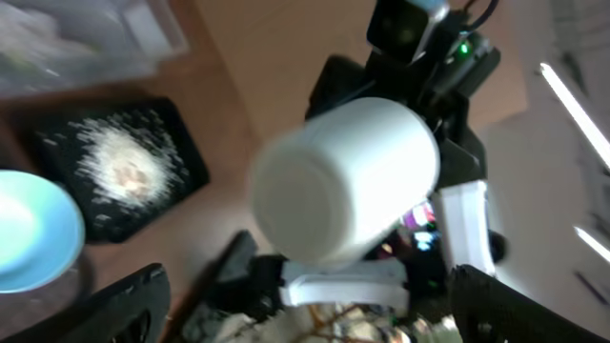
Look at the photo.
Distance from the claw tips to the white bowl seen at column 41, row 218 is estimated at 40.1 cm.
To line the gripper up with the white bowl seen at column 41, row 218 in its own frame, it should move 30.7 cm to the left and 13.1 cm down.
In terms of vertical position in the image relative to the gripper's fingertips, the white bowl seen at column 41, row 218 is further up.
